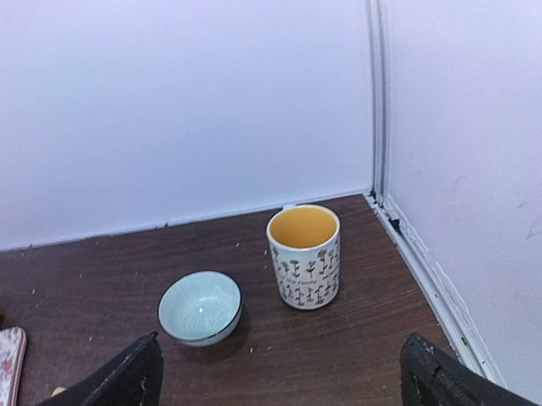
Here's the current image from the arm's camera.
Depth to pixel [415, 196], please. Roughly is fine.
approximately 49 cm
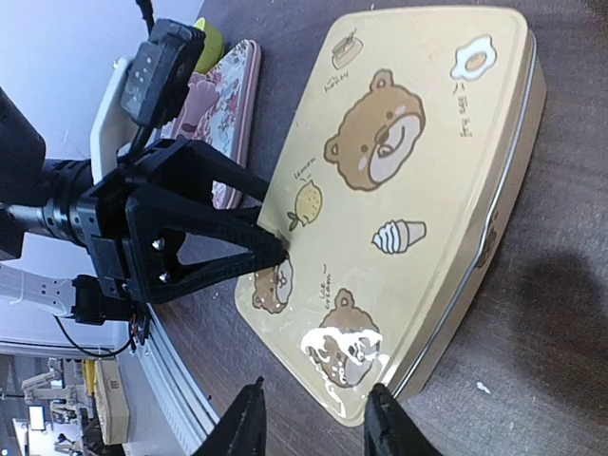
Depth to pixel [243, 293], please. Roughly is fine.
approximately 19 cm
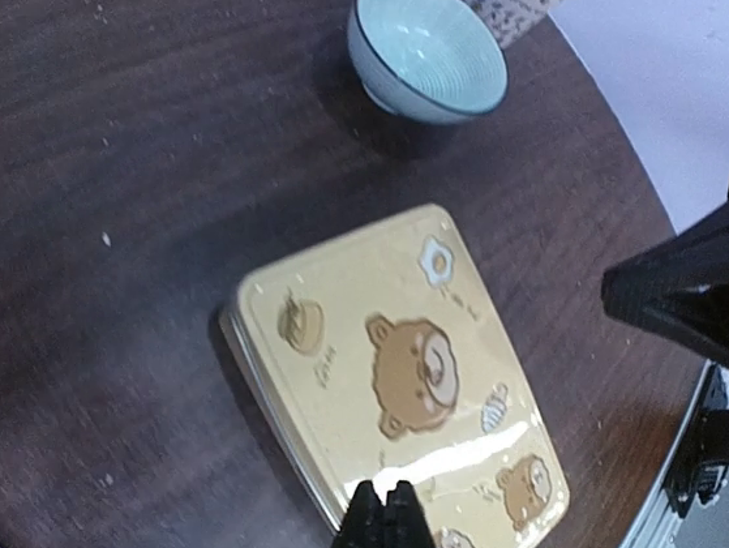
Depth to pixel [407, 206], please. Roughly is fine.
approximately 27 cm
